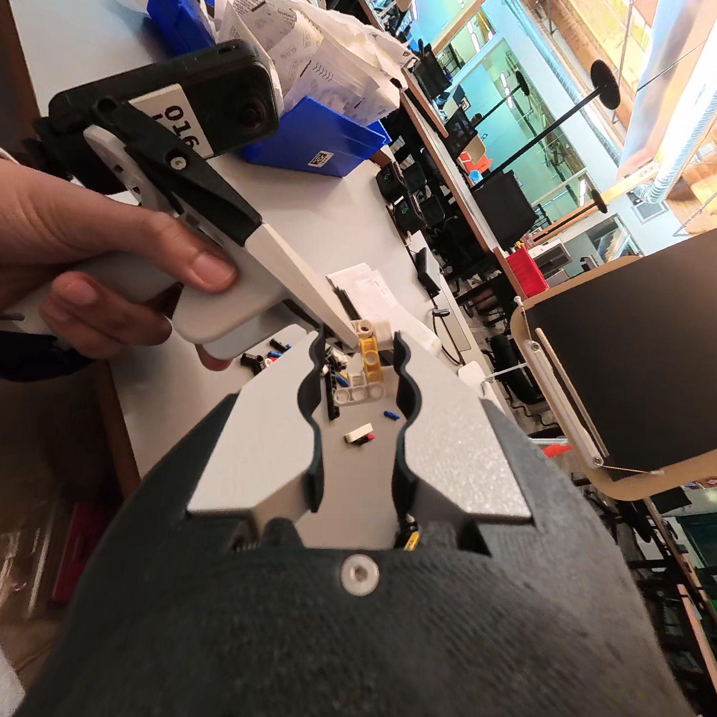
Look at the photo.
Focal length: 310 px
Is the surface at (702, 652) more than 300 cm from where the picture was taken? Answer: no
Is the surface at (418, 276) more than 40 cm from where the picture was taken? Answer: yes
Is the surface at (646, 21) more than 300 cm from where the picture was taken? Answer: yes
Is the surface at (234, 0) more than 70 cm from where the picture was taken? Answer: no
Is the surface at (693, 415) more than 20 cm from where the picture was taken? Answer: yes
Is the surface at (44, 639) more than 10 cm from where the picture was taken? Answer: yes
